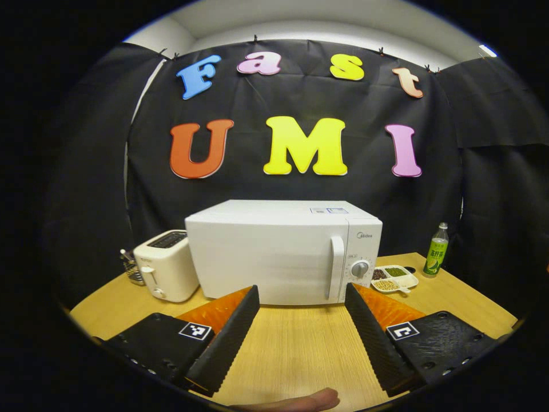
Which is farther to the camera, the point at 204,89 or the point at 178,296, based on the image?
the point at 204,89

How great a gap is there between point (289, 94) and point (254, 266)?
0.785m

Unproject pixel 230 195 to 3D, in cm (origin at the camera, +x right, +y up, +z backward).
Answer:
(-18.1, 4.9, -73.5)

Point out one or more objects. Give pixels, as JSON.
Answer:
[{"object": "wooden table", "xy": [301, 349]}]

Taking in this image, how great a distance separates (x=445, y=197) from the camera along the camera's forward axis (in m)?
0.610

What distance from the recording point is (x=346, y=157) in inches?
26.81

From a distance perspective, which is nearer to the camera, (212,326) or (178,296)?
(212,326)

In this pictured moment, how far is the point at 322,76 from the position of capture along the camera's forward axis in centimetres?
64.5

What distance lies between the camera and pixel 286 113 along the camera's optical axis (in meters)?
0.692

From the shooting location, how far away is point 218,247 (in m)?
0.339

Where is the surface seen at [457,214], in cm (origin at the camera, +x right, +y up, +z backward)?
(96.3, -5.2, -60.4)

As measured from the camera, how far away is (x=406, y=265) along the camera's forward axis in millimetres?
498

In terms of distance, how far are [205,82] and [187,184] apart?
0.597 meters

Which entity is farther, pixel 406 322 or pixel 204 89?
pixel 204 89

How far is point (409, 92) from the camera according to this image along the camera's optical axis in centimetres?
58.0

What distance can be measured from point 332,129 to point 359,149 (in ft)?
0.494

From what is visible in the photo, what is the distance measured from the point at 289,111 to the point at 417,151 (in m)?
0.623

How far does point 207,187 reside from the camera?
732mm
